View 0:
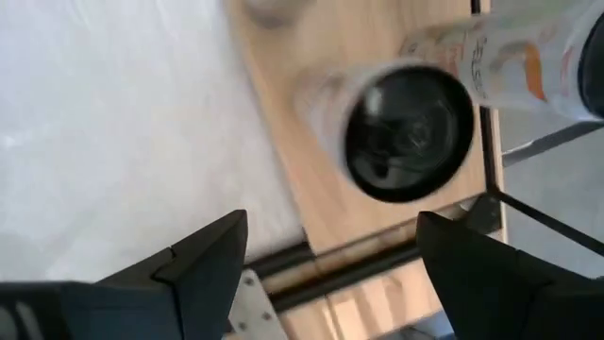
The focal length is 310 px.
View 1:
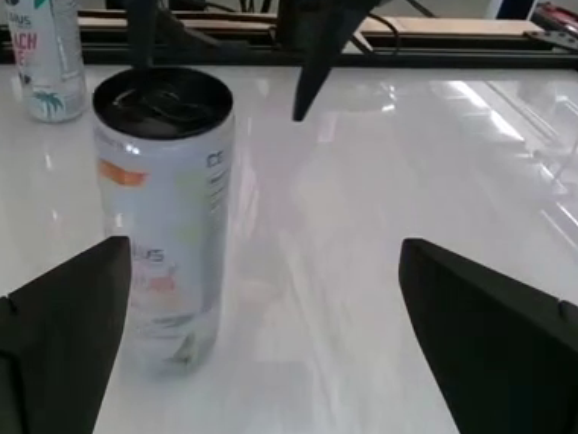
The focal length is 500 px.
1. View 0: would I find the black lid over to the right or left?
right
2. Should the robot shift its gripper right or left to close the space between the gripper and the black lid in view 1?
left
